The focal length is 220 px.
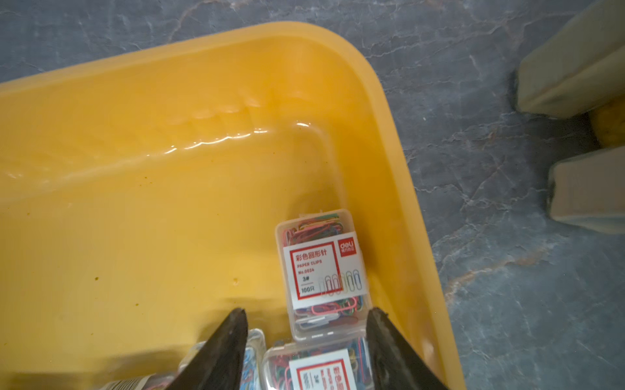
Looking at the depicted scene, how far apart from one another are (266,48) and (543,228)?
0.221 meters

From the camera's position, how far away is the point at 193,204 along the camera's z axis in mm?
167

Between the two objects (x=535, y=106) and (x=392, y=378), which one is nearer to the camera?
(x=392, y=378)

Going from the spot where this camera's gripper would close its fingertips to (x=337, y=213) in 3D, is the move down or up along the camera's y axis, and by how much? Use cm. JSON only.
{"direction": "up", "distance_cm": 3.9}

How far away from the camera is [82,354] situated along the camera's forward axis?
157mm

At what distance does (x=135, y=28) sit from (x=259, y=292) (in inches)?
9.74

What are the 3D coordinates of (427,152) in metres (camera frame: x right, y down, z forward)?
(0.096, -0.031, 0.172)

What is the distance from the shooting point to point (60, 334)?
0.526ft

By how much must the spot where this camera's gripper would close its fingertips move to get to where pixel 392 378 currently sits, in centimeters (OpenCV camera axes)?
(2.7, 0.4, -2.6)

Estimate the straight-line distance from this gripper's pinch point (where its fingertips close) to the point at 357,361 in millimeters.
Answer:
59

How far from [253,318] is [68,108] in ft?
0.555

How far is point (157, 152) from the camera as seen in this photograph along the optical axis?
0.562 ft

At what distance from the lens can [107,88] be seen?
0.405 ft

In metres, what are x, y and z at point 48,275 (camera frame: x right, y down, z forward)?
(-0.196, 0.058, 0.167)

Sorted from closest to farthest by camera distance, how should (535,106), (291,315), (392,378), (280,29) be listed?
(392,378) < (280,29) < (291,315) < (535,106)

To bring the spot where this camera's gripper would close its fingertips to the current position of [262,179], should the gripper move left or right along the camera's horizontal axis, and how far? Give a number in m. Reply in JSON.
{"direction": "left", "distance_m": 0.034}

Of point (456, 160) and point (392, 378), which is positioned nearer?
point (392, 378)

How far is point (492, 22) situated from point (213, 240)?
11.14 inches

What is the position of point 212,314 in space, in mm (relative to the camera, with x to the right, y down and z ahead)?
(-67, 80, 157)

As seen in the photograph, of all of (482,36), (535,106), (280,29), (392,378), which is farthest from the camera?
(482,36)

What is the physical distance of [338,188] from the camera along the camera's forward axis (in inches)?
6.42

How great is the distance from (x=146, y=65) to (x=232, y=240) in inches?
4.36

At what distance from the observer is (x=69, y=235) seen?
169 millimetres

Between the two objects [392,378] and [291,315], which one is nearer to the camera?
[392,378]

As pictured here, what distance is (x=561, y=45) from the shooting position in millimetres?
139

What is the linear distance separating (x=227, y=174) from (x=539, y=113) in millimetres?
242

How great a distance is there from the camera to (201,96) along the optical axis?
0.138 metres
